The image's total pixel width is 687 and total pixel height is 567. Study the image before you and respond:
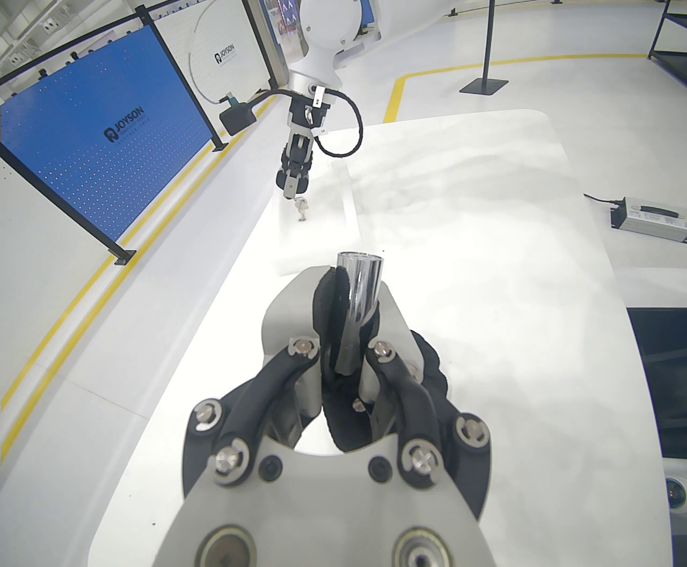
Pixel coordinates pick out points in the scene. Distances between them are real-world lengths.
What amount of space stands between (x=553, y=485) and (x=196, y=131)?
3098mm

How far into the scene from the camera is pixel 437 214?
446mm

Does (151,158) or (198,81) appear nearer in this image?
(151,158)

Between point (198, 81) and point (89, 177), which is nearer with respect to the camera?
point (89, 177)

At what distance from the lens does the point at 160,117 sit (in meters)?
2.017

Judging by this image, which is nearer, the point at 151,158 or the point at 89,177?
the point at 89,177

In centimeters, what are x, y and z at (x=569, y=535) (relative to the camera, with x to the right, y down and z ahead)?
(21.1, 21.6, 19.2)

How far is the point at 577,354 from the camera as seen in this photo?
10.71 inches

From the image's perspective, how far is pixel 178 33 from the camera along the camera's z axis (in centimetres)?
204.7

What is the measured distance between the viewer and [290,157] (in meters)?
0.405

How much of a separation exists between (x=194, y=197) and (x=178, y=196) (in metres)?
0.217

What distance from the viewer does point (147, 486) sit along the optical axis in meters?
0.310

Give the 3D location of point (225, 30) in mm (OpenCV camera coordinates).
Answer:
(-1087, -2694, 2494)

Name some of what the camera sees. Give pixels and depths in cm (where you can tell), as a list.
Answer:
- tray [322,241]
- key [302,207]: 49.7 cm

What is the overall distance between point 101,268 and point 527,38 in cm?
454.4

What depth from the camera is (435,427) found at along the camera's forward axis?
0.217 ft

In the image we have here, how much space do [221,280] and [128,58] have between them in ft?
6.201

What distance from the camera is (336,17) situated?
289 millimetres
